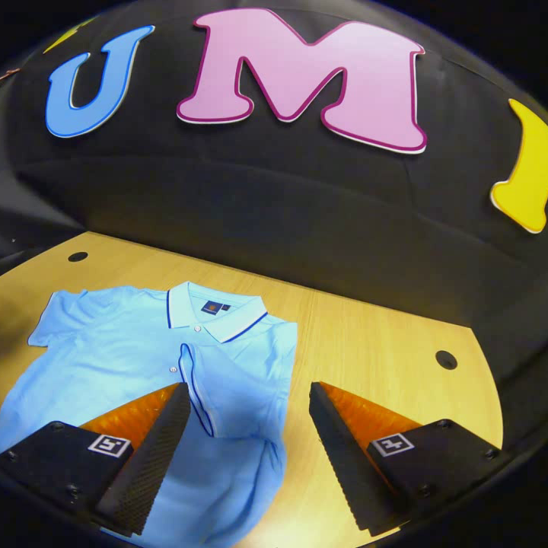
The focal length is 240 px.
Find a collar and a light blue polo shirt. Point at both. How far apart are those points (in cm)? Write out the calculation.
Collar: at (228, 326), depth ≈ 35.4 cm
Light blue polo shirt: at (134, 339), depth ≈ 30.9 cm
Offset in the image plane ≈ 13.4 cm
Depth offset = 35.4 − 30.9 = 4.5 cm
Straight-line distance = √(offset in the image plane² + depth offset²) = √(13.4² + 4.5²) = 14.1 cm
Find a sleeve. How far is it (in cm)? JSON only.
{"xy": [73, 313], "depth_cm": 32.3}
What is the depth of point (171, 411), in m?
0.103
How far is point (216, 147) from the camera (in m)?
0.310
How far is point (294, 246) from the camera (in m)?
0.412
